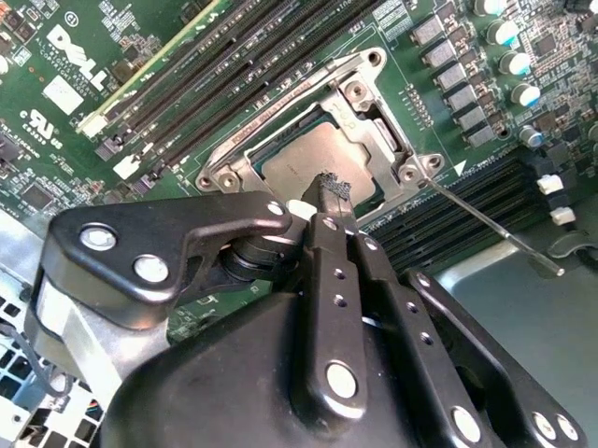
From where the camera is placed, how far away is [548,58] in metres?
0.149

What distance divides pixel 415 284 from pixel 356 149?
71mm

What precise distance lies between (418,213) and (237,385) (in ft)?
0.471

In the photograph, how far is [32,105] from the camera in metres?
0.159

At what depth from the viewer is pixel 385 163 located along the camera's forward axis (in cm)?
16.4

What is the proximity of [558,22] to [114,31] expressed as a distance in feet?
0.569

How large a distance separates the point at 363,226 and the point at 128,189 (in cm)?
11.8

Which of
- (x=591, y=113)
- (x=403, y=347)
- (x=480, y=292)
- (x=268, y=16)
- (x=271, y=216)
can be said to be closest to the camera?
(x=403, y=347)

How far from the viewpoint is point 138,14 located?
0.141m

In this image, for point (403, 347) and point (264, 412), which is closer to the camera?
point (264, 412)

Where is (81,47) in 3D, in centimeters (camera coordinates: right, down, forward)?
(-8.7, -7.0, 14.7)

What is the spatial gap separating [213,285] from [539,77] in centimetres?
15.6

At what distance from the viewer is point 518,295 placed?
0.176 m

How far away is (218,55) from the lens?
14.5cm

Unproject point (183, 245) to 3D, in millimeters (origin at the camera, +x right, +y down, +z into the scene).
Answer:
(-25, 5, 82)

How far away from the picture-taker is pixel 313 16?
138 mm

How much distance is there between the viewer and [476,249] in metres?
0.200

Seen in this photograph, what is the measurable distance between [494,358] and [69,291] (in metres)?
0.099

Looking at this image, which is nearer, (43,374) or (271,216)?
(271,216)

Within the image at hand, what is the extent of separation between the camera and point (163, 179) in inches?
7.00

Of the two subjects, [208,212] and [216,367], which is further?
[208,212]

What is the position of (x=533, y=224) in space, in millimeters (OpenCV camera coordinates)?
(124, 1, 192)

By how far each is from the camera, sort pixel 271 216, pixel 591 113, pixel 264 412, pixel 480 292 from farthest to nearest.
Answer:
1. pixel 480 292
2. pixel 591 113
3. pixel 271 216
4. pixel 264 412
